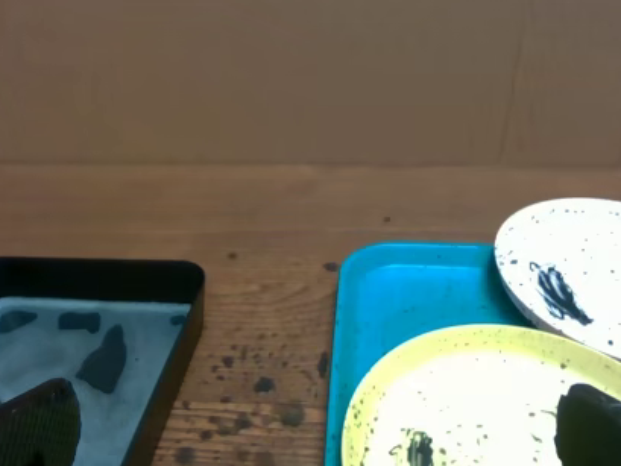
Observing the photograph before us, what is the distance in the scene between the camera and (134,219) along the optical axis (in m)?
0.504

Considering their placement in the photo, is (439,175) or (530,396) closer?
(530,396)

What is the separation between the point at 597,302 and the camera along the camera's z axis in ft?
1.143

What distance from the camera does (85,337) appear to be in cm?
34.5

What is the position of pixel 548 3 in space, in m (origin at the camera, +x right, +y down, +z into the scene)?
(0.251, -0.242, 0.512)

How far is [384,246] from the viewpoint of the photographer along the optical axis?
1.358 ft

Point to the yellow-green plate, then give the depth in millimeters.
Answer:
(498, 412), 280 millimeters

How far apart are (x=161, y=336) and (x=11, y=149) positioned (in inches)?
17.95

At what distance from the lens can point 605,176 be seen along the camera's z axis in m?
0.561

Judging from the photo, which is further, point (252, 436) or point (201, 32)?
point (201, 32)

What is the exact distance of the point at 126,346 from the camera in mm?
335

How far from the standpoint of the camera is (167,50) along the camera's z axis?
570mm

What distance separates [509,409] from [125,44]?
542 millimetres

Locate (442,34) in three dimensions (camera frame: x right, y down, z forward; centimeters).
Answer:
(14.5, -21.7, 53.5)

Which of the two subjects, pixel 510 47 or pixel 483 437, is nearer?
pixel 483 437

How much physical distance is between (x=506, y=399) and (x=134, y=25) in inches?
21.02

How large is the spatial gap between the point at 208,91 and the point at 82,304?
31.1 centimetres

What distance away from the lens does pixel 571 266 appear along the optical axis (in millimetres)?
380
